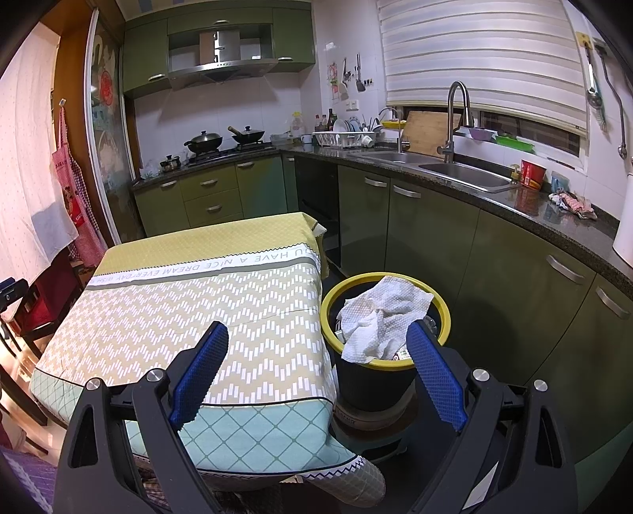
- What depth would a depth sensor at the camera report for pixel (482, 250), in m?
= 0.6
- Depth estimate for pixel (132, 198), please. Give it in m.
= 1.5
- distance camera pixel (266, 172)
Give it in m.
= 1.9
